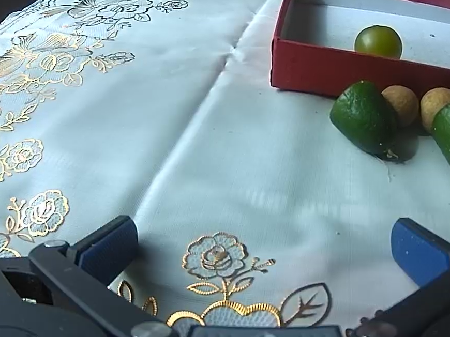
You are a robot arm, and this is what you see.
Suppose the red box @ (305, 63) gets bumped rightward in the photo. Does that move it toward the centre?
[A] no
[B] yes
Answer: [A] no
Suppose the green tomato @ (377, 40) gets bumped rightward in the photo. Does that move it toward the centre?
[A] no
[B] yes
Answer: [A] no
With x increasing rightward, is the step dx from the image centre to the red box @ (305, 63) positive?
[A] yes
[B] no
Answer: [A] yes
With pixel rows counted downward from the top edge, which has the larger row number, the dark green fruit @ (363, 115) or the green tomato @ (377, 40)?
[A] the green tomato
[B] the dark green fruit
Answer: [B] the dark green fruit
